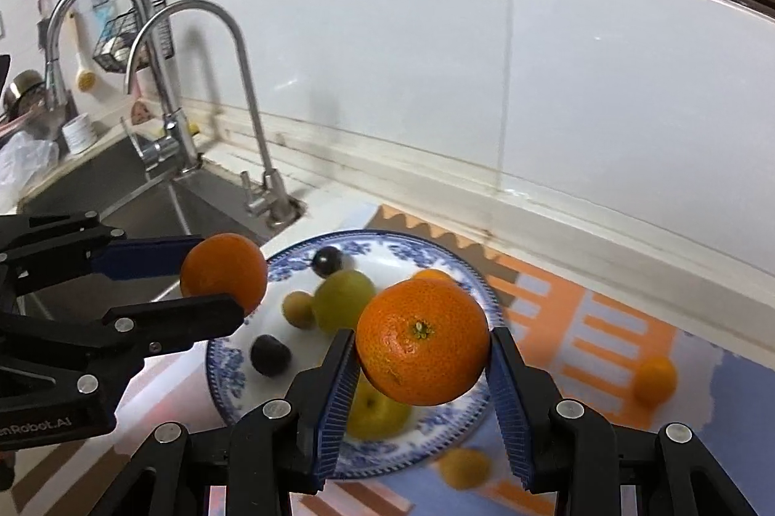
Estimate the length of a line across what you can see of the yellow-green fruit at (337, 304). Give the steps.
True size: about 4.6 cm
Endpoints: (322, 330), (358, 271)
Size in pixels = sqrt((358 - 322)^2 + (330 - 271)^2) = 69 px
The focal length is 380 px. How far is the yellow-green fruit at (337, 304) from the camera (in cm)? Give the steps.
Depth = focal length * true size / size in pixels = 380 * 4.6 / 69 = 25.3 cm
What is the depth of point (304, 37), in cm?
36.7
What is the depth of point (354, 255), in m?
0.33
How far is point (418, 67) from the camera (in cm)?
31.5
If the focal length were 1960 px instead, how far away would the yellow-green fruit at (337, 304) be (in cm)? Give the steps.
Depth = focal length * true size / size in pixels = 1960 * 4.6 / 69 = 130.7 cm
